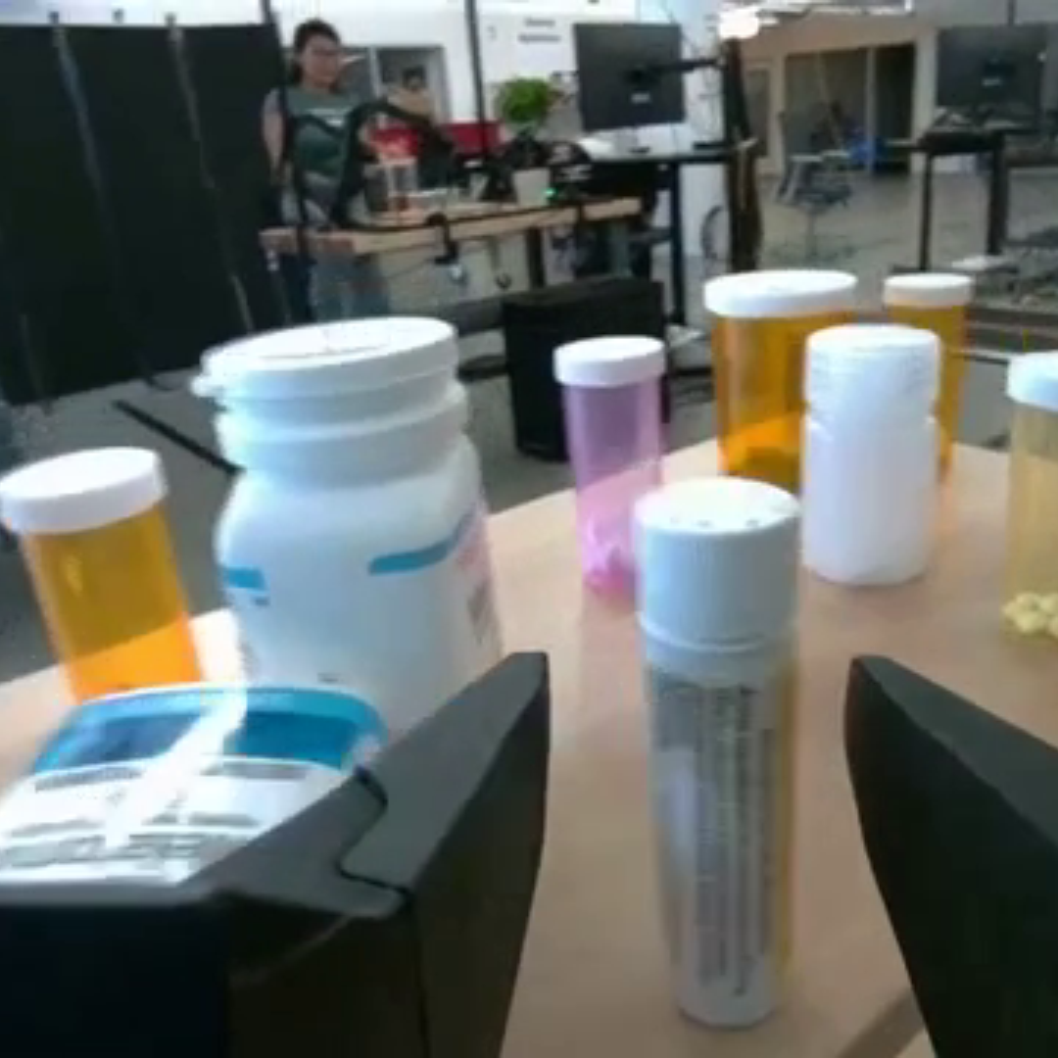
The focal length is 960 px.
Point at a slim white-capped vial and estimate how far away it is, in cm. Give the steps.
Location: (718, 733)
Opposite edges: (650, 752), (792, 752)
Apparent span = 792 − 650 = 142 px
Real span ≈ 1.7 cm
Distance from the camera = focal length × real span / apparent span = 960 × 1.7 / 142 = 11.5 cm
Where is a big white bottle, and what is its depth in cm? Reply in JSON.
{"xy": [357, 530], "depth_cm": 14.4}
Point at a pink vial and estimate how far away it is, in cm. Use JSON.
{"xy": [609, 456], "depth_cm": 24.0}
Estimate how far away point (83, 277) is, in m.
3.921
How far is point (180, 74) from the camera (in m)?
3.967
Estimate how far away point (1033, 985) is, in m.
0.068
